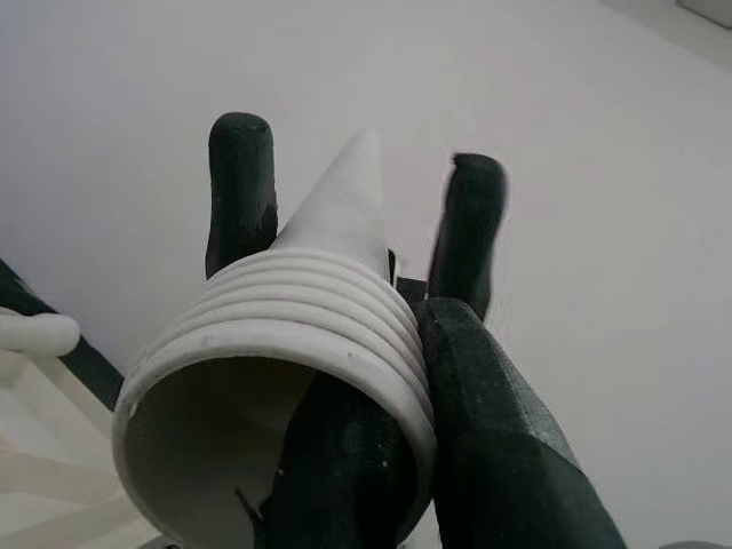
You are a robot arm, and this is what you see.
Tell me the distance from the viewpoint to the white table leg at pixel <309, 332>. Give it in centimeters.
6 centimeters

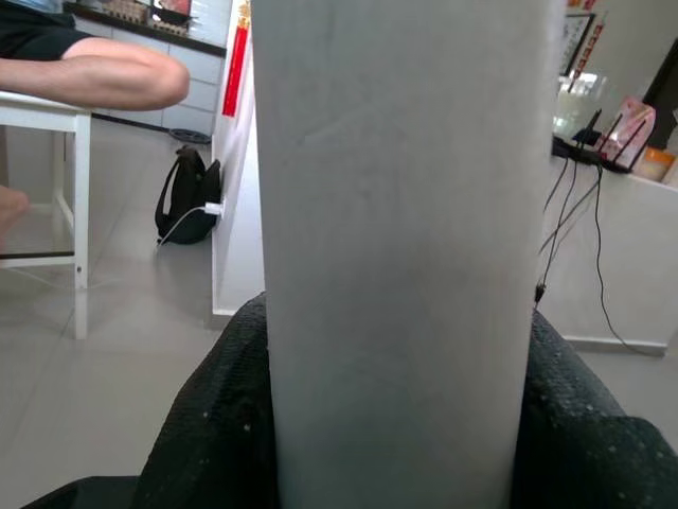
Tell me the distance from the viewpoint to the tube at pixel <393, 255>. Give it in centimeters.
5 centimeters

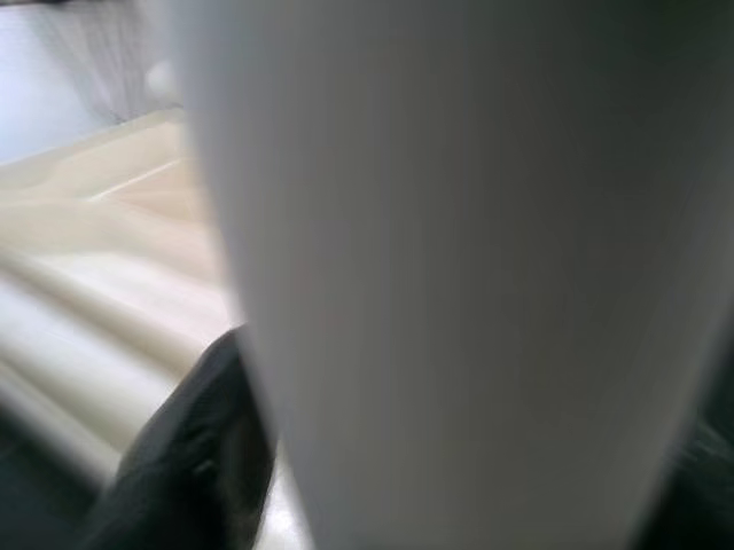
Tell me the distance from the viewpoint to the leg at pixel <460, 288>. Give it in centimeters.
5 centimeters

